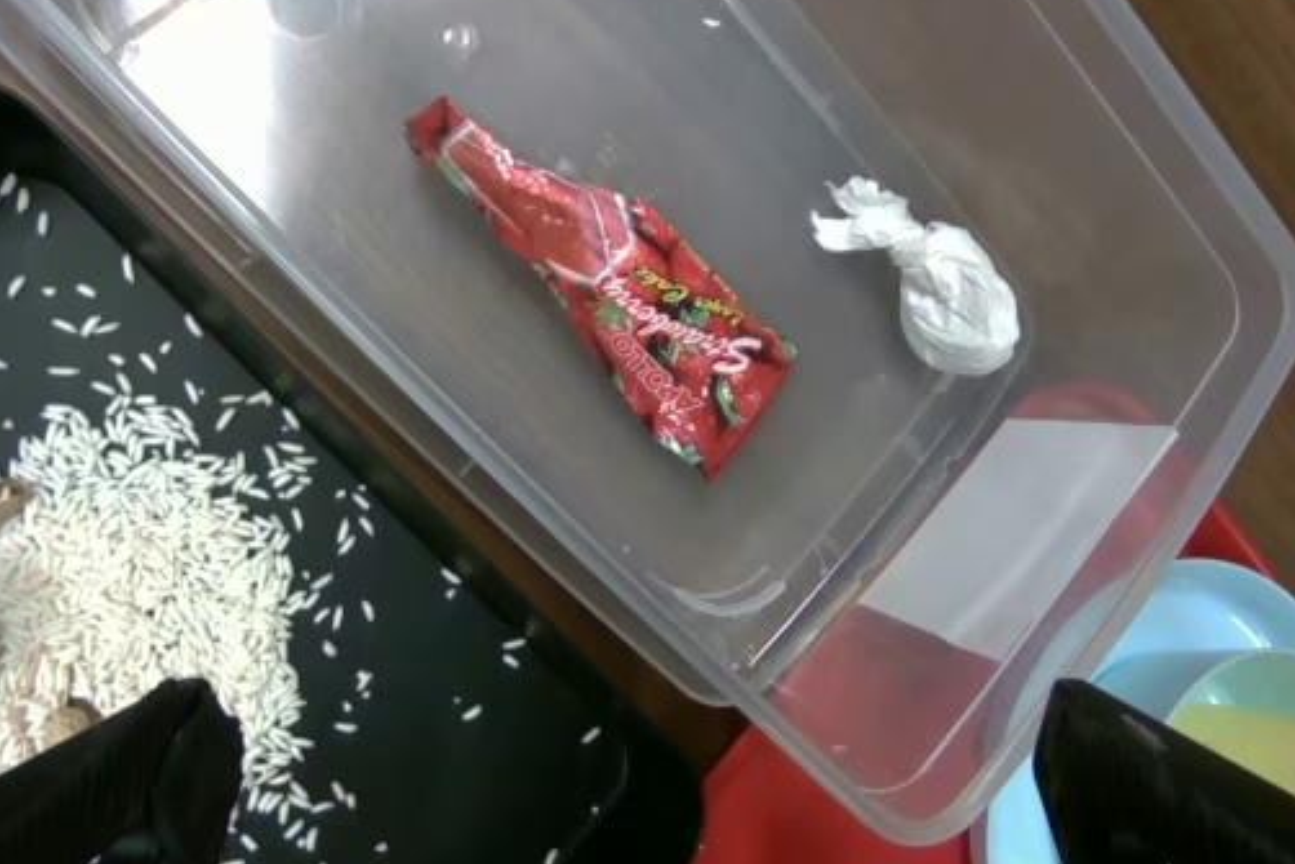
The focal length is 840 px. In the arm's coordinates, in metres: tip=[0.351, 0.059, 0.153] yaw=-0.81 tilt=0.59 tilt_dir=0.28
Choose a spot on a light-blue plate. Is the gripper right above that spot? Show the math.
Light-blue plate: at (1218, 609)
Spot straight below the gripper: (471, 573)
Gap right in the image ≈ 0.291 m
Gap up in the image ≈ -0.020 m
Image right, in the arm's axes = (cos(yaw), sin(yaw)) = (cos(-0.81), sin(-0.81)) = (0.689, -0.724)
Image up, in the arm's axes = (-sin(yaw), cos(yaw)) = (0.724, 0.689)
Move = gap right × image right + gap up × image up = 0.291 × (0.689, -0.724) + (-0.020) × (0.724, 0.689) = (0.186, -0.224) m
Goal = tip + move = (0.351, 0.059) + (0.186, -0.224) = (0.537, -0.165) m
Length of the move = √(0.186² + (-0.224)²) = 0.291 m
Lined up (within 0.02 m)? 0.291 ≥ 0.02, so no
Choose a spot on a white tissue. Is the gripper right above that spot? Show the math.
White tissue: at (960, 326)
Spot straight below the gripper: (471, 573)
Gap right in the image ≈ 0.152 m
Gap up in the image ≈ 0.080 m
Image right, in the arm's axes = (cos(yaw), sin(yaw)) = (cos(-0.81), sin(-0.81)) = (0.689, -0.724)
Image up, in the arm's axes = (-sin(yaw), cos(yaw)) = (0.724, 0.689)
Move = gap right × image right + gap up × image up = 0.152 × (0.689, -0.724) + 0.080 × (0.724, 0.689) = (0.163, -0.055) m
Goal = tip + move = (0.351, 0.059) + (0.163, -0.055) = (0.514, 0.004) m
Length of the move = √(0.163² + (-0.055)²) = 0.172 m
Lined up (within 0.02 m)? 0.172 ≥ 0.02, so no
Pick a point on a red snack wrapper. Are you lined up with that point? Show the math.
Red snack wrapper: at (692, 357)
Spot straight below the gripper: (471, 573)
Gap right in the image ≈ 0.064 m
Gap up in the image ≈ 0.066 m
Image right, in the arm's axes = (cos(yaw), sin(yaw)) = (cos(-0.81), sin(-0.81)) = (0.689, -0.724)
Image up, in the arm's axes = (-sin(yaw), cos(yaw)) = (0.724, 0.689)
Move = gap right × image right + gap up × image up = 0.064 × (0.689, -0.724) + 0.066 × (0.724, 0.689) = (0.092, -0.001) m
Goal = tip + move = (0.351, 0.059) + (0.092, -0.001) = (0.443, 0.058) m
Length of the move = √(0.092² + (-0.001)²) = 0.092 m
Lined up (within 0.02 m)? 0.092 ≥ 0.02, so no
